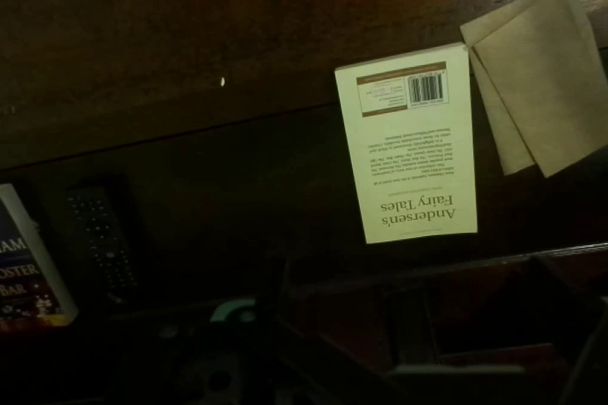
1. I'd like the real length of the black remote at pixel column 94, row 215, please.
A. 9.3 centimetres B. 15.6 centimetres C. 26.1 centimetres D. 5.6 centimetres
B
